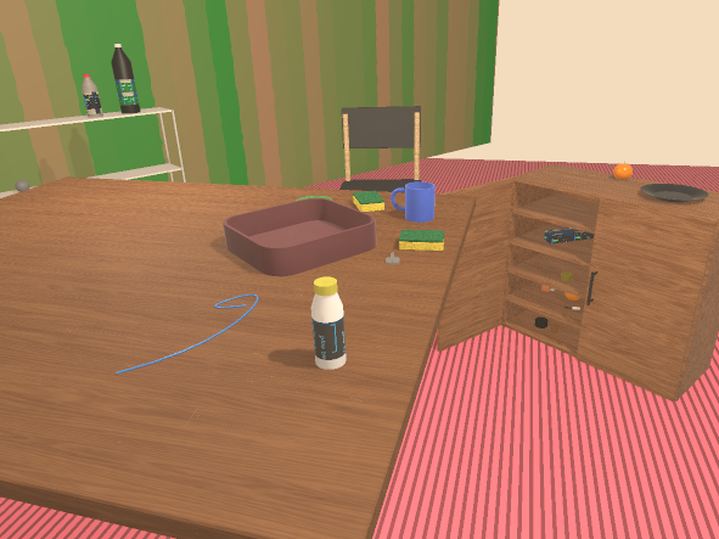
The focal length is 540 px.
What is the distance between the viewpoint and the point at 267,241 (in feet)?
3.83

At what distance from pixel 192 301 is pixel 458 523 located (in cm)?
98.9

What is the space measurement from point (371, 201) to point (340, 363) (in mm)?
678

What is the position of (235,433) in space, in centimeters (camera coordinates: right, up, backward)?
(-14.0, -18.6, -61.5)

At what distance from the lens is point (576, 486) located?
155.4 cm

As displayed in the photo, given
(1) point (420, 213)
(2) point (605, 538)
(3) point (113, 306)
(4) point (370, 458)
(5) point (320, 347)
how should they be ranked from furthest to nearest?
(2) point (605, 538) > (1) point (420, 213) > (3) point (113, 306) > (5) point (320, 347) > (4) point (370, 458)

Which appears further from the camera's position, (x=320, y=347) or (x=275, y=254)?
(x=275, y=254)

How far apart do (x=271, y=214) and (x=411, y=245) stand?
0.34 metres

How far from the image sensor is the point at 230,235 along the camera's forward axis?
110.2 centimetres

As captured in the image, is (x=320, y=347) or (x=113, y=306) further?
(x=113, y=306)

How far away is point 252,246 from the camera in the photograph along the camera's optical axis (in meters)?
1.03

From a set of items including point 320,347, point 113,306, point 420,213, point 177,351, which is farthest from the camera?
point 420,213

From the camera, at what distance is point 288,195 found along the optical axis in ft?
4.94

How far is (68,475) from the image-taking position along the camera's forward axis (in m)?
0.57

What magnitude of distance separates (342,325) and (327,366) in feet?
0.20

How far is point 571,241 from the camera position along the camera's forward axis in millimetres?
2197

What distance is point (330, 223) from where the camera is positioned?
1.26 meters

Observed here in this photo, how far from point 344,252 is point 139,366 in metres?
0.45

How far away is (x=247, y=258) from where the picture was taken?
41.86 inches

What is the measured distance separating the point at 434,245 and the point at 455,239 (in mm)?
85

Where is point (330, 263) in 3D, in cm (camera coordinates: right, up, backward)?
(-5.7, 1.2, -105.4)

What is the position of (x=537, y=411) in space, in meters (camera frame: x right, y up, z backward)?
(0.614, -0.492, -1.859)
